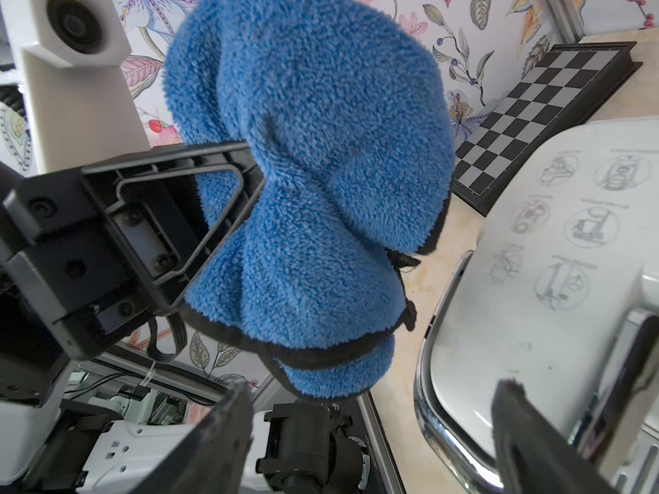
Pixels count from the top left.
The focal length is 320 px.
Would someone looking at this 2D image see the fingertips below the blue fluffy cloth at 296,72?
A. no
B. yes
B
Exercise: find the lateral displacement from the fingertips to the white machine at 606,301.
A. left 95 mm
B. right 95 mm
B
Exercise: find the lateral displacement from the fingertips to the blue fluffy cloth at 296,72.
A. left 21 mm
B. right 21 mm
A
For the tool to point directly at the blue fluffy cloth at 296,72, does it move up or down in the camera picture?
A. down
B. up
B
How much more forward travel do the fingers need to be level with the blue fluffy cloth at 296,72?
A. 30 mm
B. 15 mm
A
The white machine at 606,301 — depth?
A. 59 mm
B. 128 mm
B
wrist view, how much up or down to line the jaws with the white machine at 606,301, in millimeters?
up 4 mm
